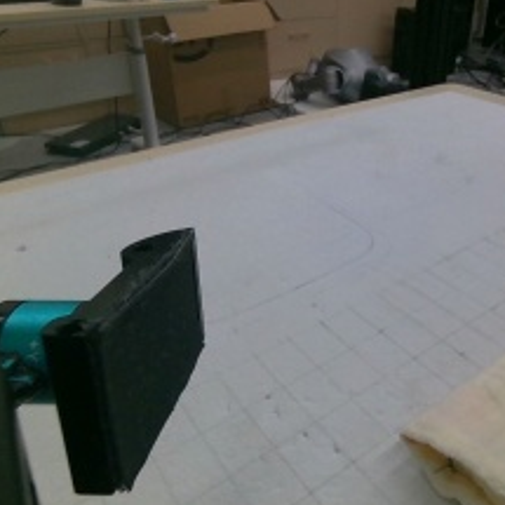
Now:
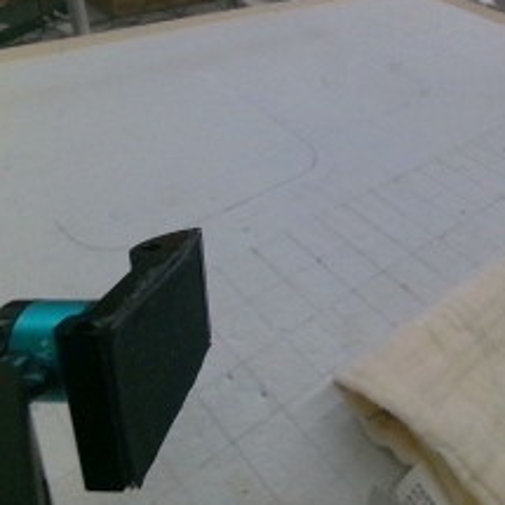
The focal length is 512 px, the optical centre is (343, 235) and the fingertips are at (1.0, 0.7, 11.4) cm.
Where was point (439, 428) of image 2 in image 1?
[502, 474]
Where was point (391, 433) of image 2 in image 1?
[457, 485]
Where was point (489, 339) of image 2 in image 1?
out of view
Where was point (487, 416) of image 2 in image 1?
out of view
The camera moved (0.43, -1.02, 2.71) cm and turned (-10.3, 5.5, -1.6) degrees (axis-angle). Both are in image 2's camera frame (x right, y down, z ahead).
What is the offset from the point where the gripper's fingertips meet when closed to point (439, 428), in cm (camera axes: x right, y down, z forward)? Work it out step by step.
Match in image 1: (502, 474)
Lens distortion: small
Without the rotation = (502, 474) rotated by (10.3, -5.5, 1.6) degrees = (436, 369)
Shift in y = 369 - 428 = -59 px
Pixels from centre = 369 - 235 = 134 px
Depth = (focal length * move down - pixels from centre * move ahead) / shift = (512 * (-1.02) - 134 * 2.71) / (-59) = (-522.24 - 363.14) / (-59) = -885.38 / (-59) = 15.0 cm
Right of the camera = (x - centre x) * depth / focal length = (439 - 343) * 15.0 / 512 = 2.8 cm
Down from the camera = (y - centre y) * depth / focal length = (428 - 235) * 15.0 / 512 = 5.7 cm
From the fingertips = (right, down, depth) - fingertips = (2.8, 5.7, 15.0) - (1.0, 0.7, 11.4) = (1.8, 5.0, 3.6) cm
Would closing now pinch that exact spot? no
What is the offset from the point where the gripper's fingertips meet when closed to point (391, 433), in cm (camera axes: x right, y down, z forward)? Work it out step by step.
Match in image 1: (457, 485)
Lens distortion: small
Without the rotation = (457, 485) rotated by (10.3, -5.5, 1.6) degrees = (395, 378)
Shift in y = 378 - 433 = -55 px
Pixels from centre = 378 - 235 = 143 px
Depth = (focal length * move down - pixels from centre * move ahead) / shift = (512 * (-1.02) - 143 * 2.71) / (-55) = (-522.24 - 387.53) / (-55) = -909.77 / (-55) = 16.5 cm
Right of the camera = (x - centre x) * depth / focal length = (391 - 343) * 16.5 / 512 = 1.5 cm
Down from the camera = (y - centre y) * depth / focal length = (433 - 235) * 16.5 / 512 = 6.4 cm
From the fingertips = (right, down, depth) - fingertips = (1.5, 6.4, 16.5) - (1.0, 0.7, 11.4) = (0.5, 5.7, 5.1) cm
Would closing now pinch that exact spot? no
